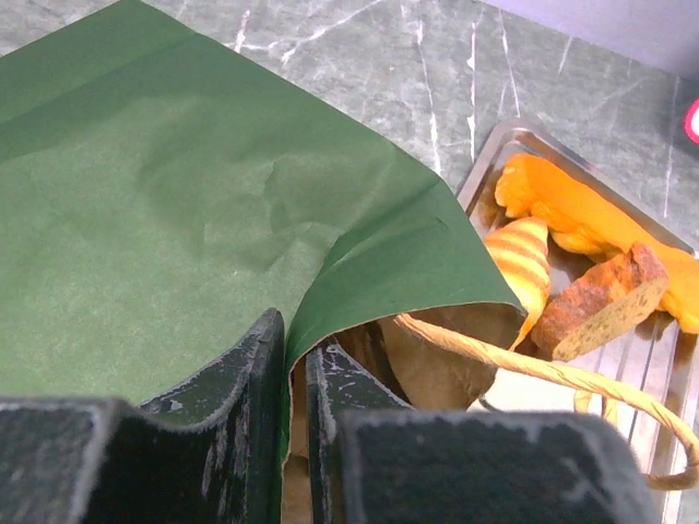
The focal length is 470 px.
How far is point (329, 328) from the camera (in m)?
0.12
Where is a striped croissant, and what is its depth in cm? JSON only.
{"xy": [517, 242], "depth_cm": 35.5}
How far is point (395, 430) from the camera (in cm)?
3.4
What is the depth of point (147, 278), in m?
0.26
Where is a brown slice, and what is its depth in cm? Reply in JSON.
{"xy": [611, 299], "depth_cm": 32.7}
